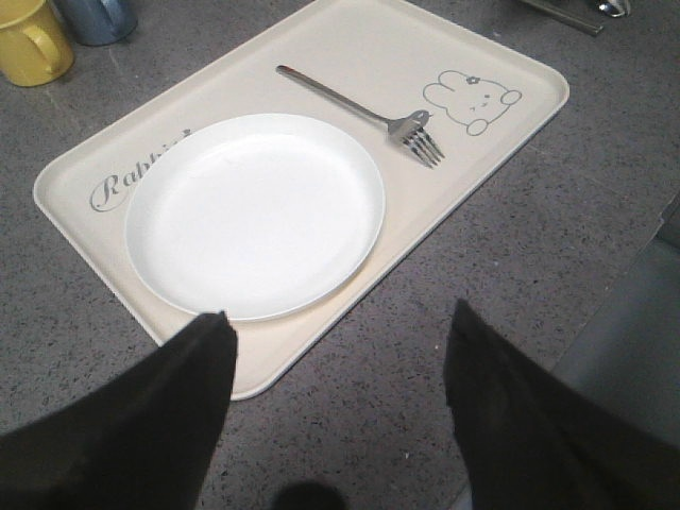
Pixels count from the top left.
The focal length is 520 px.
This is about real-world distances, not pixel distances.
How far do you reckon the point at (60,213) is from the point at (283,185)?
17.1 centimetres.
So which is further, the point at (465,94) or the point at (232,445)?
The point at (465,94).
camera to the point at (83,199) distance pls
40.9 centimetres.
